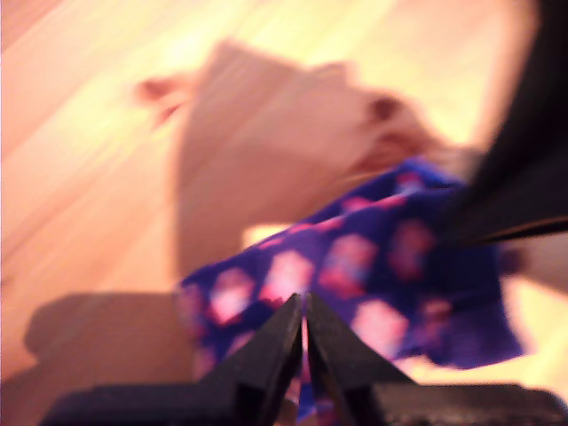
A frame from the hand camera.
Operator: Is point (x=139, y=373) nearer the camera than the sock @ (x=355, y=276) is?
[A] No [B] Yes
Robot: A
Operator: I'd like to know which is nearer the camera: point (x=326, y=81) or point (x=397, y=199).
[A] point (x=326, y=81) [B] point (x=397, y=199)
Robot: B
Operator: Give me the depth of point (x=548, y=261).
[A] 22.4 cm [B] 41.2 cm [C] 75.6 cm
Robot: A
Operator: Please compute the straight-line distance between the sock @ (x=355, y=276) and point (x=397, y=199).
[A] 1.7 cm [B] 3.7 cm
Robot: B
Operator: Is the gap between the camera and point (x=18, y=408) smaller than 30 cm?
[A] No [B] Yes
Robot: B
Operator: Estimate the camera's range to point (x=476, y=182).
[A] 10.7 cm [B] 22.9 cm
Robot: A
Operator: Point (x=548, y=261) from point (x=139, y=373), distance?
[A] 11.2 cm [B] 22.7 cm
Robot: B
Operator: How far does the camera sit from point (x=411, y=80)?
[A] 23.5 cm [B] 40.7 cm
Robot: A
